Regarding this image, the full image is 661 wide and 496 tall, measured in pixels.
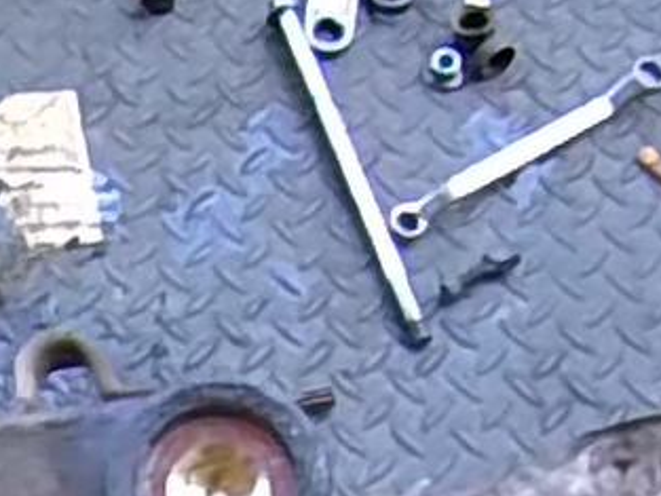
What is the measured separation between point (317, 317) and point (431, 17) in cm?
20.0

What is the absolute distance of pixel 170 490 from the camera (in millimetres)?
274

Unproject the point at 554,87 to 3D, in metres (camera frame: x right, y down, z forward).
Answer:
(0.124, -0.089, 0.871)

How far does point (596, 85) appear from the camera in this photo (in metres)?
0.871

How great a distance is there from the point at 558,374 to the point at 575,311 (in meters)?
0.039

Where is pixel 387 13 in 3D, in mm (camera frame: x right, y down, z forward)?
(32, -134, 884)

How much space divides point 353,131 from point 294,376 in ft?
0.503

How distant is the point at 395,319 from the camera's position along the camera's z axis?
79.4cm

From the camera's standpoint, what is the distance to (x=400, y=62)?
87.5cm

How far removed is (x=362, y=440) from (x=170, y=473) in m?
0.493

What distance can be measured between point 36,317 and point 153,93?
0.155 m

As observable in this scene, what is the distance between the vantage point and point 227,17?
0.877 metres

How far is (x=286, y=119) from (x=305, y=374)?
0.154 meters

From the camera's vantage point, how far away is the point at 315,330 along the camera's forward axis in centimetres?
78.7

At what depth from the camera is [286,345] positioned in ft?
2.557

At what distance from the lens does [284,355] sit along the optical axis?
2.553 feet

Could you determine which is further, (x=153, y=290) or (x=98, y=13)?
(x=98, y=13)

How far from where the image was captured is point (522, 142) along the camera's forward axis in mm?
849

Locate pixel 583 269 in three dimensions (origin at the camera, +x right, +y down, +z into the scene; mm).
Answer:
(132, 11, 821)
